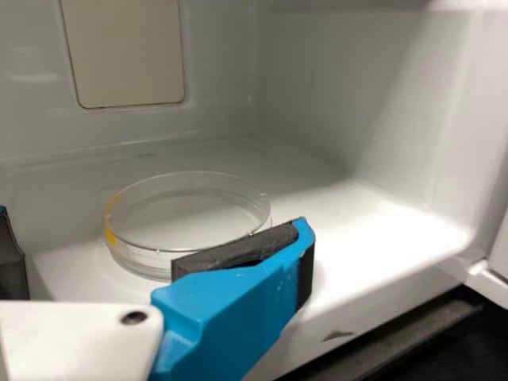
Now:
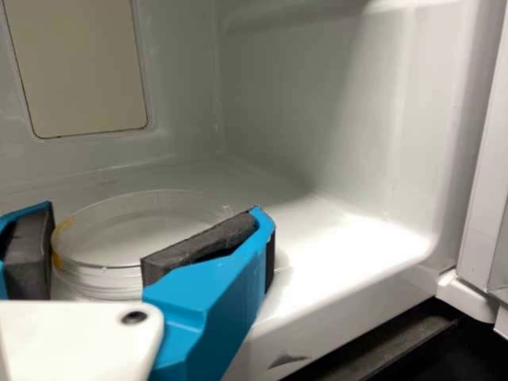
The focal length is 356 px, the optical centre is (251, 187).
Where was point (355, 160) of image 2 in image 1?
[399, 152]
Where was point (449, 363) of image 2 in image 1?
[471, 343]
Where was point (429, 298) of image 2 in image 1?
[458, 285]
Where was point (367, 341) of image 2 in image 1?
[401, 321]
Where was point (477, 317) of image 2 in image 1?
[503, 304]
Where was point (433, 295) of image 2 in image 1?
[463, 283]
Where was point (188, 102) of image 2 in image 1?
[225, 78]
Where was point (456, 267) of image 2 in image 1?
[487, 259]
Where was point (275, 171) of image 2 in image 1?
[311, 153]
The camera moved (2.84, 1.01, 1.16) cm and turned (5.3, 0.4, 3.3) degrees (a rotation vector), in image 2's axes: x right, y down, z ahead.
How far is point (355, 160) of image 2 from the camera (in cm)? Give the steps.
In image 1: (399, 152)
Lens distortion: small
Corrected for the turn = (399, 152) rotated by (-5.3, -0.4, -3.3) degrees = (394, 177)
Disparity in x = 394 - 355 = 39 px
Pixels from centre = 394 - 251 = 143 px
Depth = (focal length * move right - pixels from centre * move ahead) / disparity = (356 * 2.84 - 143 * 1.16) / 39 = (1011.04 - 165.88) / 39 = 845.16 / 39 = 21.7 cm
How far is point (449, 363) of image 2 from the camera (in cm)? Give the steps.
In image 1: (471, 343)
Lens distortion: small
Corrected for the turn = (471, 343) rotated by (-5.3, -0.4, -3.3) degrees = (487, 370)
Disparity in x = 487 - 449 = 38 px
Pixels from centre = 487 - 251 = 236 px
Depth = (focal length * move right - pixels from centre * move ahead) / disparity = (356 * 2.84 - 236 * 1.16) / 38 = (1011.04 - 273.76) / 38 = 737.28 / 38 = 19.4 cm
